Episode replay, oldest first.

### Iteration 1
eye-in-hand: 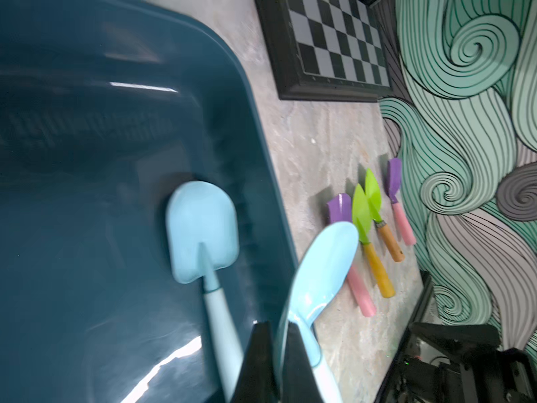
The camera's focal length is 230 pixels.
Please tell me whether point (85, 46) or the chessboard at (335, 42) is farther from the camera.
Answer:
the chessboard at (335, 42)

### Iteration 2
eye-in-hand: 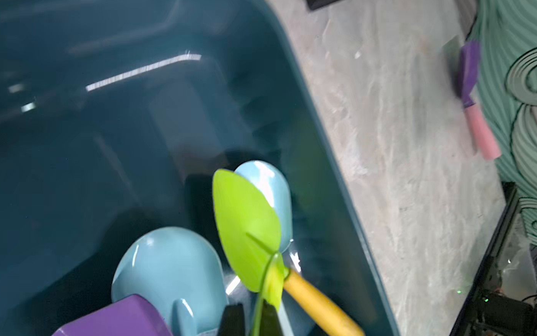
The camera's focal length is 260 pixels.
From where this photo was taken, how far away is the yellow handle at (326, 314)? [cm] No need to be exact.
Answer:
23 cm
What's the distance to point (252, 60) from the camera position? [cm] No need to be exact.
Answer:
18 cm
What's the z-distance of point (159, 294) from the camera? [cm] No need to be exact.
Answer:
18 cm
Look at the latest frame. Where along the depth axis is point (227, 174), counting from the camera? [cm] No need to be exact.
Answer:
20 cm
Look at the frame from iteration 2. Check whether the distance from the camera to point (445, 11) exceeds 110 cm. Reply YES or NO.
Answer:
NO

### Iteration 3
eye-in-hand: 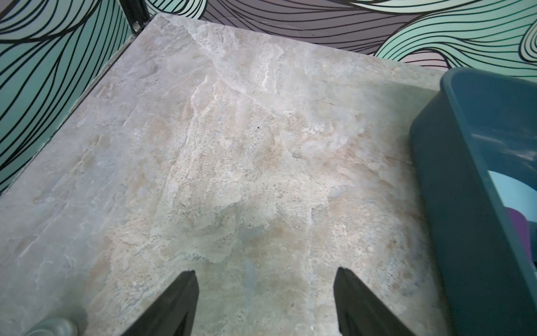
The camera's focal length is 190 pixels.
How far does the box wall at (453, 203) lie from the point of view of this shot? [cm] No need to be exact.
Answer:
16 cm
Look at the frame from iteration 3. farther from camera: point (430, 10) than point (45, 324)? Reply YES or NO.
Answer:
YES
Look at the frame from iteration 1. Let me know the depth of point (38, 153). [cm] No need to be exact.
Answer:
16 cm
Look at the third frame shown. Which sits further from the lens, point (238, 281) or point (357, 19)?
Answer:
point (357, 19)
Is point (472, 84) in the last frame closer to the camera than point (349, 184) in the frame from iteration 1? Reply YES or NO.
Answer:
YES
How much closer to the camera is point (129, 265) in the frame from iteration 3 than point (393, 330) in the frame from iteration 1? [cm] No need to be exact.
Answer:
33 cm
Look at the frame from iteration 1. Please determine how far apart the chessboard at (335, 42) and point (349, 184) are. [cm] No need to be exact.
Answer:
23 cm
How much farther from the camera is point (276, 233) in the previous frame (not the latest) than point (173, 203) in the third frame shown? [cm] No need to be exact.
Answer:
4 cm
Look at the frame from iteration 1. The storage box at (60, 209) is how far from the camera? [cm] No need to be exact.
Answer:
16 cm
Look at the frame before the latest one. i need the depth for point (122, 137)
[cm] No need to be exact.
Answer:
17 cm
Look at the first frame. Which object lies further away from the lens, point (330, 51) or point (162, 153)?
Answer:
point (330, 51)
